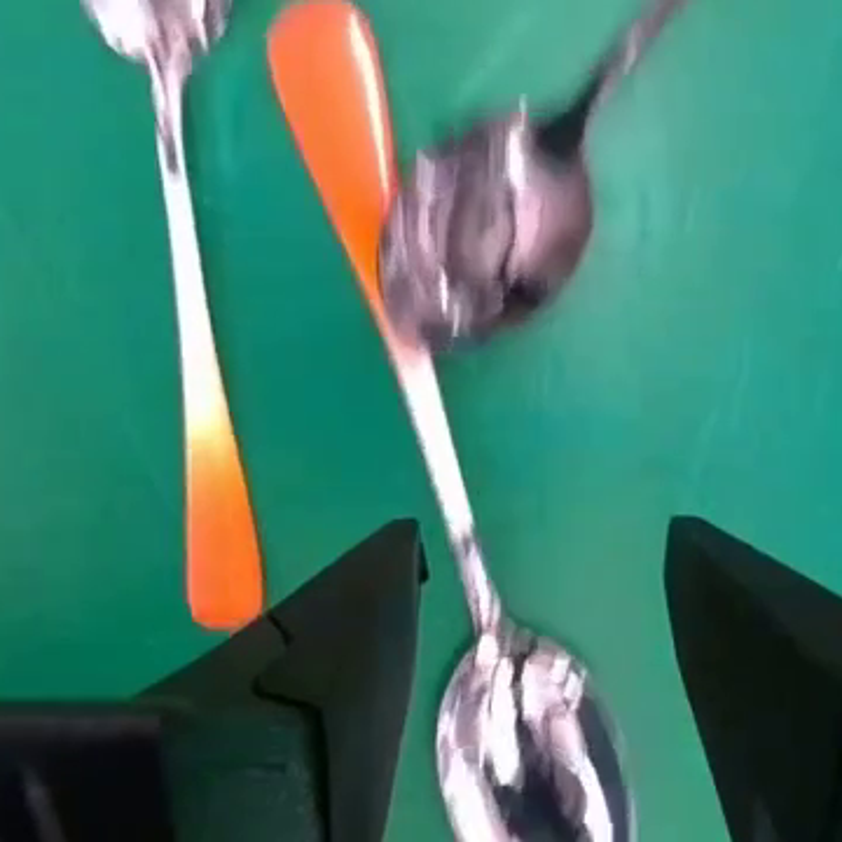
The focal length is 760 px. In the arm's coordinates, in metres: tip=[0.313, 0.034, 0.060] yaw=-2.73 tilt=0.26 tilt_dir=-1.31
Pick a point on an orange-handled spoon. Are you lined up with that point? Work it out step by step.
Orange-handled spoon: pixel (433, 457)
Spot straight below the gripper: (495, 476)
Gap right in the picture: about -0.013 m
Gap up in the picture: about 0.005 m
Picture right, in the arm's axes = (cos(yaw), sin(yaw)) = (cos(-2.73), sin(-2.73)) = (-0.916, -0.400)
Picture up, in the arm's axes = (-sin(yaw), cos(yaw)) = (0.400, -0.916)
Move = gap right * picture right + gap up * picture up = -0.013 * (-0.916, -0.400) + 0.005 * (0.400, -0.916) = (0.014, 0.001) m
New position = tip + move = (0.313, 0.034) + (0.014, 0.001) = (0.327, 0.035) m
Distance to move = sqrt(0.014^2 + 0.001^2) = 0.014 m
Lined up (within 0.02 m)? 0.014 < 0.02, so yes
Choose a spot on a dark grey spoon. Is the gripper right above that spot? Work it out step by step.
Dark grey spoon: pixel (489, 223)
Spot straight below the gripper: (495, 476)
Gap right in the picture: about -0.001 m
Gap up in the picture: about 0.054 m
Picture right, in the arm's axes = (cos(yaw), sin(yaw)) = (cos(-2.73), sin(-2.73)) = (-0.916, -0.400)
Picture up, in the arm's axes = (-sin(yaw), cos(yaw)) = (0.400, -0.916)
Move = gap right * picture right + gap up * picture up = -0.001 * (-0.916, -0.400) + 0.054 * (0.400, -0.916) = (0.023, -0.049) m
New position = tip + move = (0.313, 0.034) + (0.023, -0.049) = (0.336, -0.015) m
Distance to move = sqrt(0.023^2 + (-0.049)^2) = 0.054 m
Lined up (within 0.02 m)? 0.054 >= 0.02, so no
